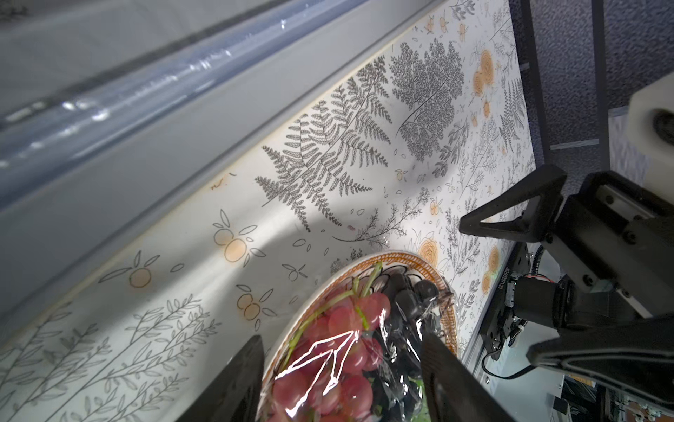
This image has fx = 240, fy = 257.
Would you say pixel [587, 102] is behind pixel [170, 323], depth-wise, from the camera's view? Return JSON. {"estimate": true}
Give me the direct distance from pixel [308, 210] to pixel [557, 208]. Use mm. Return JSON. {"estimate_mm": 197}
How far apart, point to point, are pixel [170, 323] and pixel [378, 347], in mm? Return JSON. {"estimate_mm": 117}
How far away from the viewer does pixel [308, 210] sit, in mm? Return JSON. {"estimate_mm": 167}
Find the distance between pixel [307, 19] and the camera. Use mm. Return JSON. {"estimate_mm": 164}
